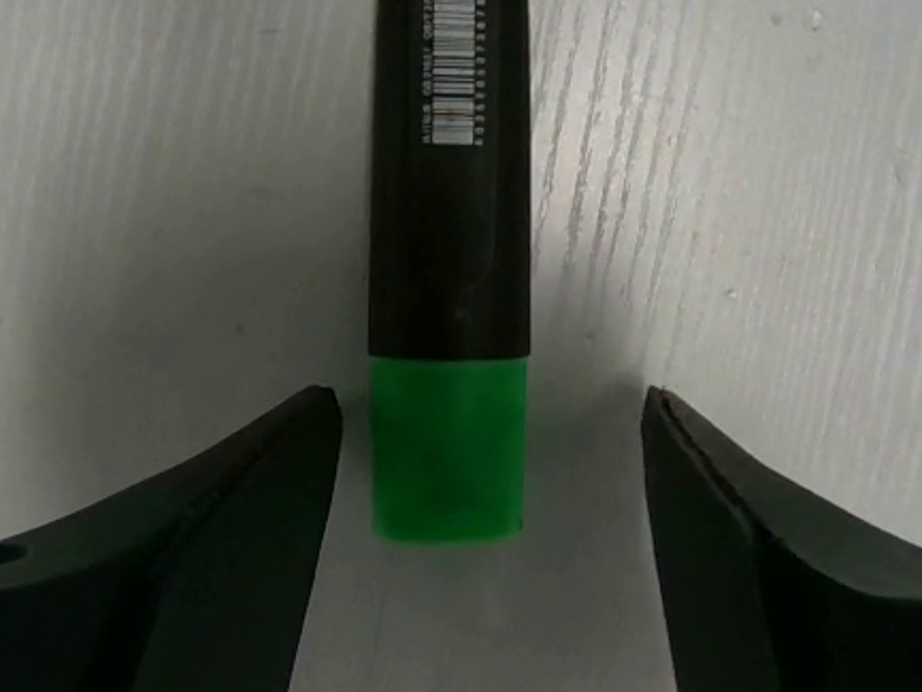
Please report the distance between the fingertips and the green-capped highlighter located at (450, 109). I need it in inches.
2.1 in

